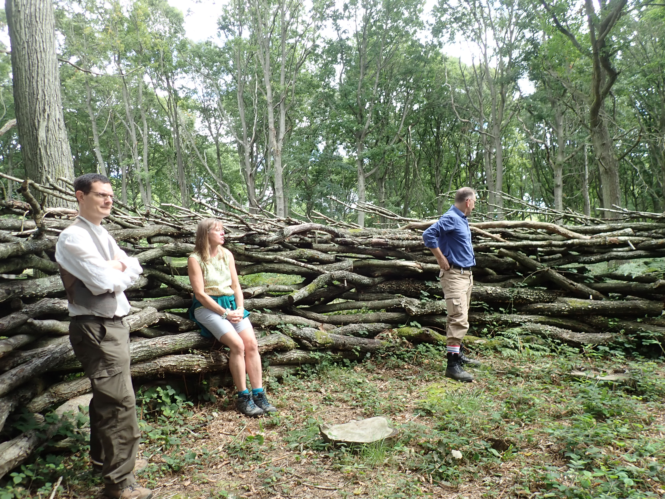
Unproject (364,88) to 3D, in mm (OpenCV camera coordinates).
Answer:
(1620, -8119, 21016)

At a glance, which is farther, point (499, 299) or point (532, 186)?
point (532, 186)

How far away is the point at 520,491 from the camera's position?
8.41 ft

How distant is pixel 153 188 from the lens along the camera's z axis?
1259 inches

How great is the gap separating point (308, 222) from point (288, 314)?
1348 millimetres

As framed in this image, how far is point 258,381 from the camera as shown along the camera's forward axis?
3.92 m

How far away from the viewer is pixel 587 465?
8.96 ft

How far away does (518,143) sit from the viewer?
2638cm

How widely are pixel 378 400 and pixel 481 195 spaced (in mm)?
20285

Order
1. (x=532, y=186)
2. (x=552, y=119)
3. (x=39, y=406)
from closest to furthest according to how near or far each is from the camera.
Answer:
(x=39, y=406), (x=552, y=119), (x=532, y=186)

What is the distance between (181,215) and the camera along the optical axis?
5.98 m

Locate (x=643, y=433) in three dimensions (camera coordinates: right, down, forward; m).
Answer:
(2.31, 1.37, 3.10)

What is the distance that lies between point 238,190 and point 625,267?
2782 cm

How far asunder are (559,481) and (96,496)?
2882mm

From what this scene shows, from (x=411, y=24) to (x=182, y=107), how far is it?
1347 cm

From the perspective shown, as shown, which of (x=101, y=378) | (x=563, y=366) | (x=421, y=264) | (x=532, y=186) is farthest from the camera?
(x=532, y=186)

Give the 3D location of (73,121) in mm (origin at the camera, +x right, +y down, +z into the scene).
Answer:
(-14983, -7378, 24125)

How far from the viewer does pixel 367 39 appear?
67.2 feet

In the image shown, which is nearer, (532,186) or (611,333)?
(611,333)

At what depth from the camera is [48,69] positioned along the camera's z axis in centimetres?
494

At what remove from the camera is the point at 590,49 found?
26.9ft

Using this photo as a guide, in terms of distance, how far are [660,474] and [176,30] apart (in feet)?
79.4

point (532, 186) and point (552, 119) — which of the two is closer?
point (552, 119)
